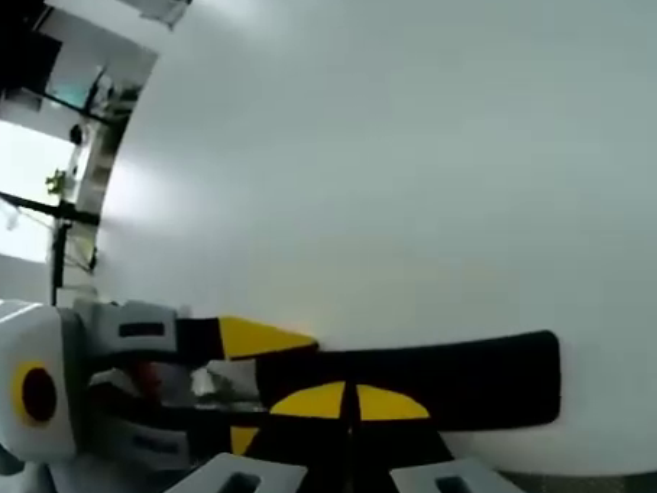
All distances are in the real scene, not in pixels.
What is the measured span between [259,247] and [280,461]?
0.510 ft

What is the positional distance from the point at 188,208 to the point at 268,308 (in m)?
0.16

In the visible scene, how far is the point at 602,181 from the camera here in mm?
89

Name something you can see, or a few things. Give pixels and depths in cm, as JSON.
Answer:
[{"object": "remote", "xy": [476, 370], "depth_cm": 10.3}]

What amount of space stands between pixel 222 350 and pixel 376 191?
112mm

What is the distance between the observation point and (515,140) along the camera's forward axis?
0.379ft

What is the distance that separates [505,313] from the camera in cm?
10.9

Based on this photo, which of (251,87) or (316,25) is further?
(251,87)

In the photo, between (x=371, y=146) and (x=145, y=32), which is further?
(x=145, y=32)

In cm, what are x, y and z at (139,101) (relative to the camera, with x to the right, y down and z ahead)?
(-50.3, -37.3, 62.7)

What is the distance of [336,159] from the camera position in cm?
17.7

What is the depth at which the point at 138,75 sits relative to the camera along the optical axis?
129.78 inches

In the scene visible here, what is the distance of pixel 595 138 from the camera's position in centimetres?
9.1

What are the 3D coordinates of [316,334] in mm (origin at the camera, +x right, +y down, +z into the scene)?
(-7, 49, 164)

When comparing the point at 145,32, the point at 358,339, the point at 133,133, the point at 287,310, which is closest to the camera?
the point at 358,339

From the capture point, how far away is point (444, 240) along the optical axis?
0.429ft

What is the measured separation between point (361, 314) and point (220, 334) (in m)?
0.07

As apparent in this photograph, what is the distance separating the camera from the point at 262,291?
195 mm
